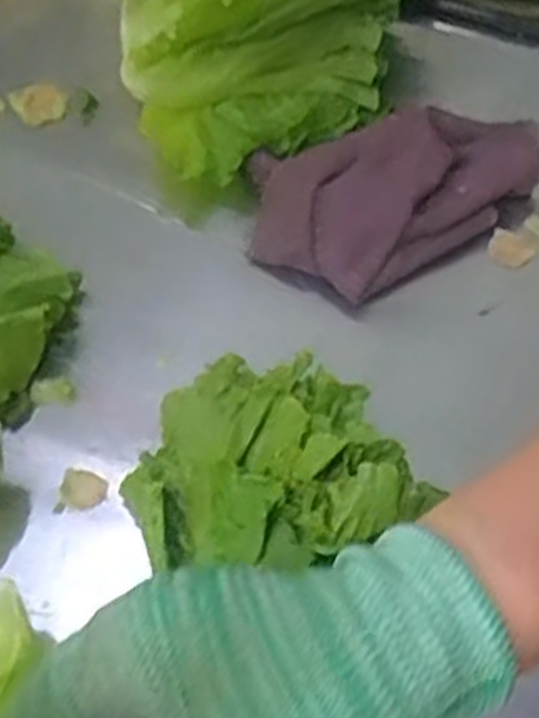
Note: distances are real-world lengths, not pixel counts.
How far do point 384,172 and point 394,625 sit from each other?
1.335 ft

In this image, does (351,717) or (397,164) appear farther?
(397,164)

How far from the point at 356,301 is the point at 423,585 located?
0.357 metres

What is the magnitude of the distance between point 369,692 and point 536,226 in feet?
1.455

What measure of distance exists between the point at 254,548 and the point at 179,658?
0.202 metres

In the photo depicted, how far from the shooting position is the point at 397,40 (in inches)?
29.89

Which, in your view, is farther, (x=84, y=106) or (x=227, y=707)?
(x=84, y=106)

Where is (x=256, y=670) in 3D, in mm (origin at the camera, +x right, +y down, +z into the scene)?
(-3, 69, 216)

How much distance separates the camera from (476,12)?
2.361 feet

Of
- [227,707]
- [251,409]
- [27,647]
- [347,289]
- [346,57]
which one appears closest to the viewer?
[227,707]

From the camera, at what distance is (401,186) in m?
0.584

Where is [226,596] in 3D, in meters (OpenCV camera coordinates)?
(-0.010, 0.055, 0.228)

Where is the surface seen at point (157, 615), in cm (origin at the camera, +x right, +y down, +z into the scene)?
(-2.6, 5.8, 22.6)

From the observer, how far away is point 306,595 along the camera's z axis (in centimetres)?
23.0

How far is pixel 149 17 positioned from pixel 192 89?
0.156 feet

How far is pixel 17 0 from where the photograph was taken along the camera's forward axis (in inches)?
29.11

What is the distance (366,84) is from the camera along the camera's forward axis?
0.643 m

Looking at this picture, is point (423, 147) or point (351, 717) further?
point (423, 147)

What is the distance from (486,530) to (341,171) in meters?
0.379

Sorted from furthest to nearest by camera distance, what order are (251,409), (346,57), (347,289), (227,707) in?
(346,57) > (347,289) > (251,409) > (227,707)

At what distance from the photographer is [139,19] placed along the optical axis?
0.641m

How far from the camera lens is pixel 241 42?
24.95 inches

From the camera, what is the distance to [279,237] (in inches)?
23.61
